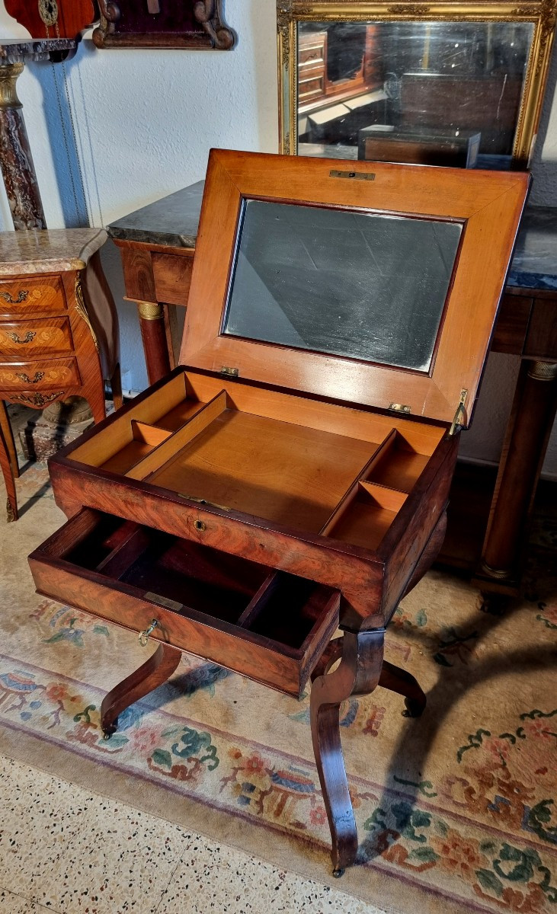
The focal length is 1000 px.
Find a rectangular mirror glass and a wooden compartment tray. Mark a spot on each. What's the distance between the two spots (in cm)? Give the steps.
Rectangular mirror glass: at (342, 280), depth ≈ 153.8 cm
Wooden compartment tray: at (259, 474), depth ≈ 149.4 cm
Difference across the image ≈ 32.2 cm
Depth difference = 153.8 − 149.4 = 4.4 cm
Straight-line distance = √(difference across the image² + depth difference²) = √(32.2² + 4.4²) = 32.5 cm
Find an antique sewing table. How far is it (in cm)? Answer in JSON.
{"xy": [293, 435], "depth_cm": 156.3}
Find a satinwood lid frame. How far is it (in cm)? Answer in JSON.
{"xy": [375, 196], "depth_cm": 148.3}
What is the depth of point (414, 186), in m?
1.455
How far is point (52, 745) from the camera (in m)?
1.787
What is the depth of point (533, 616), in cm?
206.5
